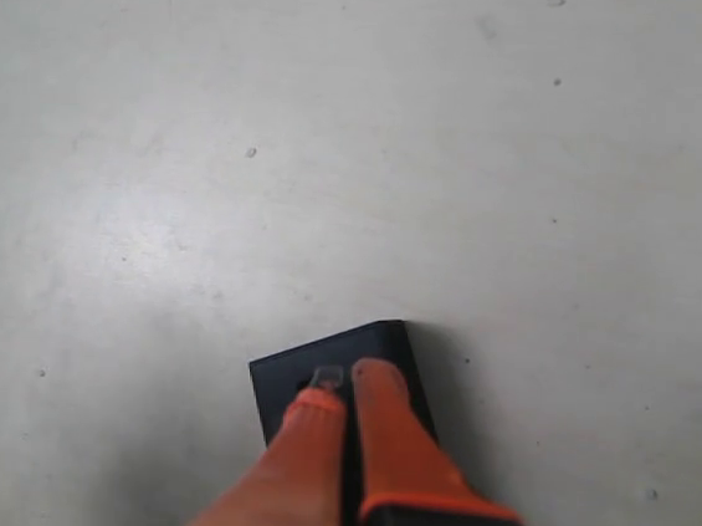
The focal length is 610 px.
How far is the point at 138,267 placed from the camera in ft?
0.892

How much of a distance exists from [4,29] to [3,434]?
20.9cm

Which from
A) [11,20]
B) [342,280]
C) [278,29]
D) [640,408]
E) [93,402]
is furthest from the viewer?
[11,20]

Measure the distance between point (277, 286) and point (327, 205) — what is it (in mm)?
37

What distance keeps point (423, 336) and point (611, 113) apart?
9.4 centimetres

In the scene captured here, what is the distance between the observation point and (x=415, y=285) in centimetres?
21.4

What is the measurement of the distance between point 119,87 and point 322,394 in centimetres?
23.5

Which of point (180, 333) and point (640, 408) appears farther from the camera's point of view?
point (180, 333)

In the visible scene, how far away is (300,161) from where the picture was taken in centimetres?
23.9

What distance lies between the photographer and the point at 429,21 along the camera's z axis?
22.0cm

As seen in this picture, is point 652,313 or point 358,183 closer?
point 652,313

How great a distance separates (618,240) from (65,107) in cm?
25.8

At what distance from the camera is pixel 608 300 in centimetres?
18.7

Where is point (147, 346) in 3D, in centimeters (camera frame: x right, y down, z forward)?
(-8.8, 3.6, 26.6)

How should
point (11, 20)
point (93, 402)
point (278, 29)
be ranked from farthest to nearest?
point (11, 20)
point (93, 402)
point (278, 29)

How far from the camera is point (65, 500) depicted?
281mm

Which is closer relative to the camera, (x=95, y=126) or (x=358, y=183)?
(x=358, y=183)

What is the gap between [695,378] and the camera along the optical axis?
17.6cm

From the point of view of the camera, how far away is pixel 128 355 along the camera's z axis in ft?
0.888

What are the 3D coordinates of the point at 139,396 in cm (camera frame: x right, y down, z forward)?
(-9.0, 5.7, 26.6)

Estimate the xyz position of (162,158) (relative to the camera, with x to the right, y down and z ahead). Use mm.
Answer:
(-83, -46, 271)

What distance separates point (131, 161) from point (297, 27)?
0.098 m

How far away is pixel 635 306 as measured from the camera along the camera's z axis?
0.602 feet
